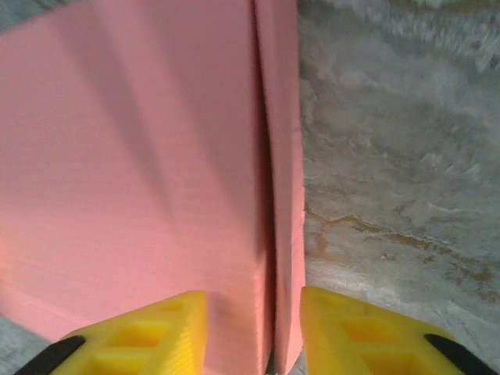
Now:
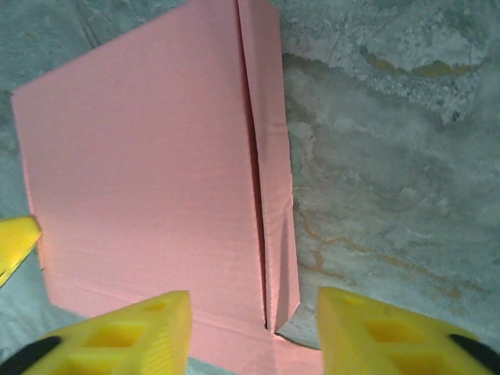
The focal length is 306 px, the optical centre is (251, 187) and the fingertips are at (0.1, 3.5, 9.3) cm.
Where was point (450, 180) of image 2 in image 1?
[484, 141]
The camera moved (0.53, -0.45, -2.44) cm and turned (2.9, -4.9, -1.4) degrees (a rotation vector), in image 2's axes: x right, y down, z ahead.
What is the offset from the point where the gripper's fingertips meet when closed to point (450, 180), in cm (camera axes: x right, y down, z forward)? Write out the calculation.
Same point in image 1: (484, 141)
Lens distortion: small
With the camera's turn undone = (484, 141) rotated by (-2.9, 4.9, 1.4) degrees = (528, 160)
Disparity in x = 528 - 450 = 78 px
Pixels from centre = 528 - 251 = 277 px
Depth = (focal length · move right - pixels from centre · move ahead) / disparity = (306 · 0.53 - 277 · (-2.44)) / 78 = (162.18 - (-675.88)) / 78 = 838.06 / 78 = 10.7 cm
Right of the camera ≈ 7.1 cm
Down from the camera ≈ -0.3 cm
Offset = (right, down, depth) - fingertips = (7.1, -0.3, 10.7) - (0.1, 3.5, 9.3) = (7.0, -3.8, 1.4) cm
Between the fingers? no
